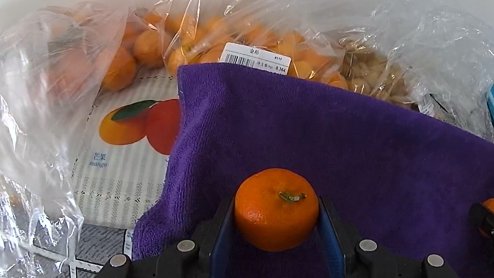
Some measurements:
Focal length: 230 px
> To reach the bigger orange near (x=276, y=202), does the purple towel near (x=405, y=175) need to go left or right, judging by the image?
left
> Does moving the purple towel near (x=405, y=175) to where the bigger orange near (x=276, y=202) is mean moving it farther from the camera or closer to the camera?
closer
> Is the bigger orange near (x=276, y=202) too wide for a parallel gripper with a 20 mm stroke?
Yes
